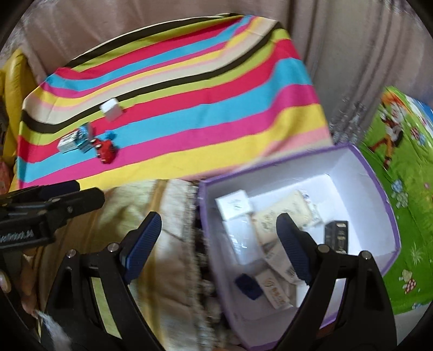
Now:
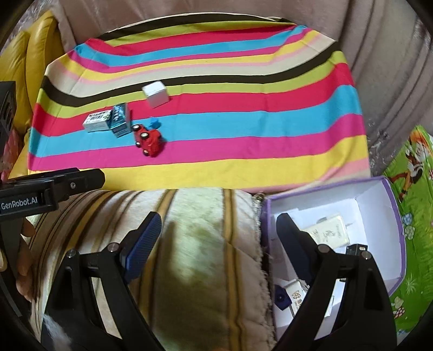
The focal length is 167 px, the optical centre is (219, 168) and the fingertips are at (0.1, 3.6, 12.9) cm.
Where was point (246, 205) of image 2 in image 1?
[178, 191]
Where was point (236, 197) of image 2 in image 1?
[170, 185]
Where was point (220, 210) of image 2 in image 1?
[147, 196]
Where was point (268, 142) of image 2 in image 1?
[207, 131]
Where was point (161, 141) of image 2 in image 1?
[113, 149]
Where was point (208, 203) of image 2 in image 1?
[138, 191]
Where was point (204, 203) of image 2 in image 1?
[135, 191]
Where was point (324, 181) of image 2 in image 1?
[266, 157]
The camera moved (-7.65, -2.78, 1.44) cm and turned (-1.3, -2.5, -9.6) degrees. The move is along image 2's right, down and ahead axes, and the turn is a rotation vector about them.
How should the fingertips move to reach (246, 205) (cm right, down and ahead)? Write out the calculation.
In image 1: (178, 191)
Lens distortion: small
With the camera's turn undone = (178, 191) rotated by (1.3, 2.5, 9.6) degrees = (183, 180)
Parallax in x = 183 - 246 = -63 px
Pixels from centre = 183 - 219 = -36 px
Depth = (focal length × move right - pixels from centre × move ahead) / parallax = (167 × (-7.65) - (-36) × 1.44) / (-63) = (-1277.55 - (-51.84)) / (-63) = -1225.71 / (-63) = 19.5 cm
Right of the camera ≈ 3.3 cm
Down from the camera ≈ 4.4 cm
Offset = (right, down, depth) - fingertips = (3.3, 4.4, 19.5) - (0.1, 3.6, 12.9) = (3.2, 0.8, 6.6) cm
Between the fingers? no
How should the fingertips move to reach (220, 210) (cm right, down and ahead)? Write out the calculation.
In image 1: (147, 196)
Lens distortion: too large to triangulate
Estimated depth ≈ 16.0 cm
Right of the camera ≈ 0.2 cm
Down from the camera ≈ 4.2 cm
Offset = (right, down, depth) - fingertips = (0.2, 4.2, 16.0) - (0.1, 3.6, 12.9) = (0.1, 0.6, 3.1) cm
Between the fingers? no
